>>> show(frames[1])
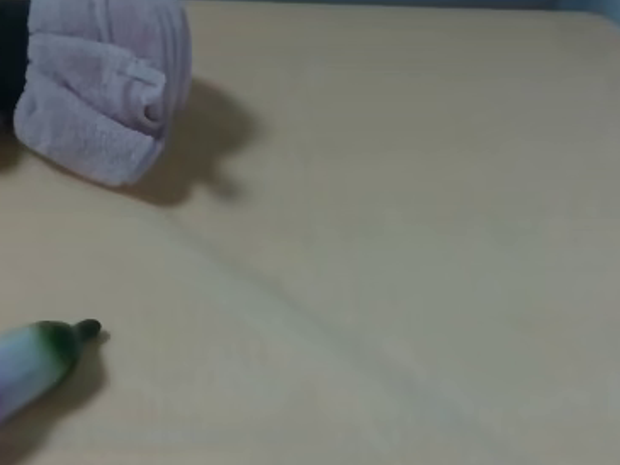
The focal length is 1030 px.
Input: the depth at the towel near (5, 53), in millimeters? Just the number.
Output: 520
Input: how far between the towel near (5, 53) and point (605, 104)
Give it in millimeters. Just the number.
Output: 363
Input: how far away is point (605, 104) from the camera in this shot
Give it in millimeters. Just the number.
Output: 657
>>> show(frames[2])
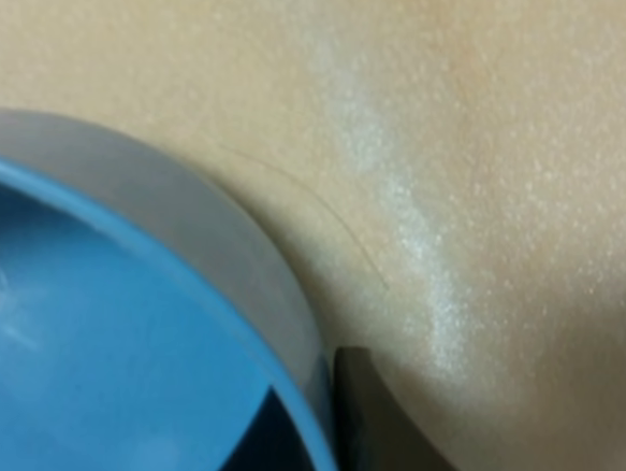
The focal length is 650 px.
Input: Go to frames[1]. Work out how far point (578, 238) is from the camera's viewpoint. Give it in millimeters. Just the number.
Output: 564
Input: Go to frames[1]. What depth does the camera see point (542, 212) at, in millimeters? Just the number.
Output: 575
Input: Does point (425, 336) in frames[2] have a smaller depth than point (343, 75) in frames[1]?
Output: Yes
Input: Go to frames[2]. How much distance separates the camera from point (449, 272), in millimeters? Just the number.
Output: 130
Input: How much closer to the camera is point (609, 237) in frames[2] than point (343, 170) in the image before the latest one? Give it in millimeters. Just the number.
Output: 449
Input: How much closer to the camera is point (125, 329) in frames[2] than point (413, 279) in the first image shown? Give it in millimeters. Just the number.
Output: 388
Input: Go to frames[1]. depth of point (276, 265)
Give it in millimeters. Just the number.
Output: 518
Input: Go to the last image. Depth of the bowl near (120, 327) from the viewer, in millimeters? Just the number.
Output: 137
